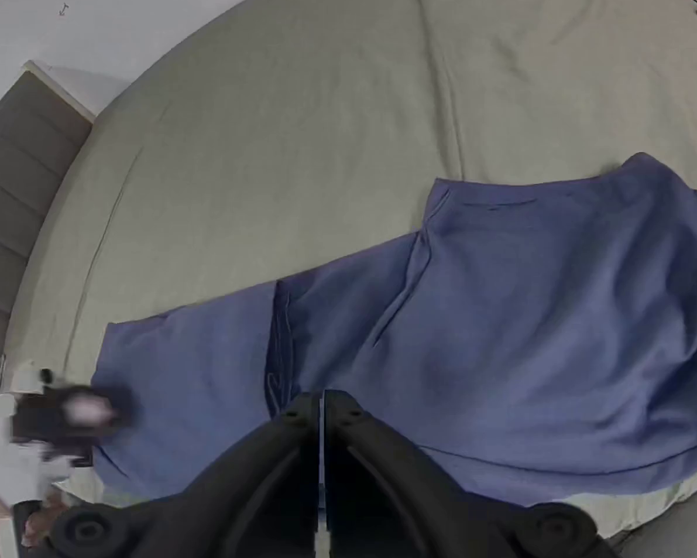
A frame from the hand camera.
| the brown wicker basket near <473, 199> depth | No brown wicker basket in view. |
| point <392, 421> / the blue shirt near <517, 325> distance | 8.3 cm. |
